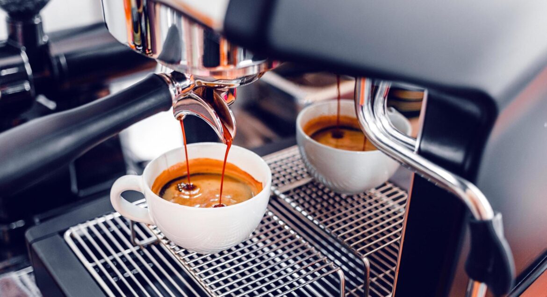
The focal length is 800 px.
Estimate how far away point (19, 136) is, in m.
0.480
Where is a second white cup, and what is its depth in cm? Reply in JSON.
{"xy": [341, 160], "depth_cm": 61.2}
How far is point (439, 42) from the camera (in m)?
0.415
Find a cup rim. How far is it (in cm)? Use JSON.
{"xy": [208, 209], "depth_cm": 52.8}
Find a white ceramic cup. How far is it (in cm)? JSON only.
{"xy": [197, 219], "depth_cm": 53.1}
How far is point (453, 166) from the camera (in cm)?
43.9
